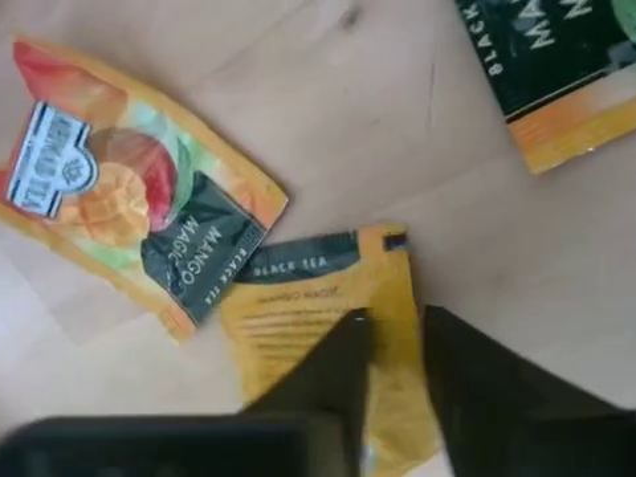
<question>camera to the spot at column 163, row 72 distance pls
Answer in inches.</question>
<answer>4.2 in</answer>
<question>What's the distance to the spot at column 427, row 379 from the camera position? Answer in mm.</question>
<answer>100 mm</answer>
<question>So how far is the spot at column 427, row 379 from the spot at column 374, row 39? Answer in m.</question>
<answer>0.076 m</answer>
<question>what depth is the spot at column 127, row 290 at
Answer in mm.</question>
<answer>140 mm</answer>
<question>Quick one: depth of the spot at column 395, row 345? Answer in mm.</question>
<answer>102 mm</answer>
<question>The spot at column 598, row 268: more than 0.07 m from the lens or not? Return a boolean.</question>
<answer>true</answer>
